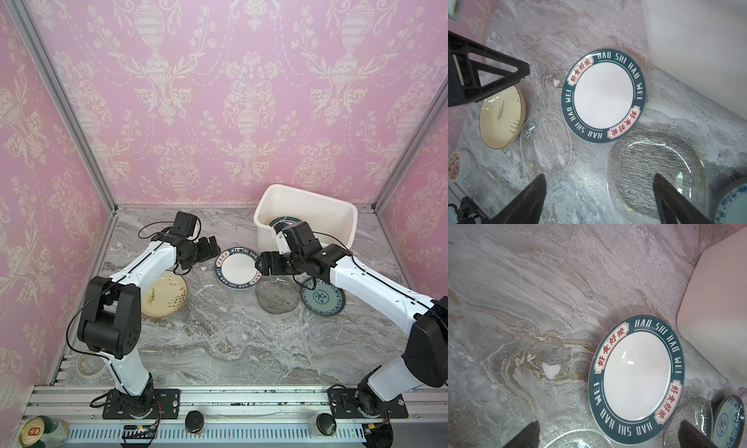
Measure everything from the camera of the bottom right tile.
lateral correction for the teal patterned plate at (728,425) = right
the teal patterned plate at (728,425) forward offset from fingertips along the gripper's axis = 0.190 m
